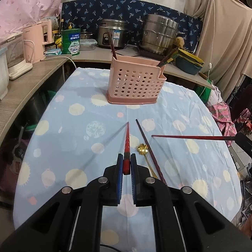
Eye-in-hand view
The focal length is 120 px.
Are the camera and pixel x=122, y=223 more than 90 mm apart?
Yes
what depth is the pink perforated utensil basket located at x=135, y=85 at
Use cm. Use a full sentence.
The distance between the lens and the pink perforated utensil basket located at x=135, y=85 is 34.7 cm.
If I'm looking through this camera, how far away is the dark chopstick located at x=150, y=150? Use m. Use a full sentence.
The distance from the camera to the dark chopstick located at x=150, y=150 is 0.289 m.
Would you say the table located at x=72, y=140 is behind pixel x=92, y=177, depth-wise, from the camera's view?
Yes
